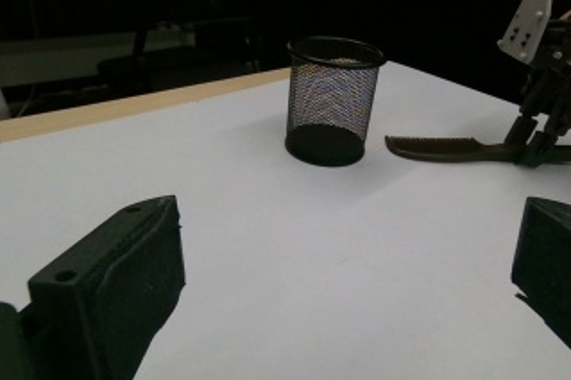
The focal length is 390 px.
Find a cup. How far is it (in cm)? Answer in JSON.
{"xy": [335, 138], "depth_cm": 36.0}
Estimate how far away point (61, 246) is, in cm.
25.4
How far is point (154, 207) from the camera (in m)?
0.090
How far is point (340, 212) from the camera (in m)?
0.320
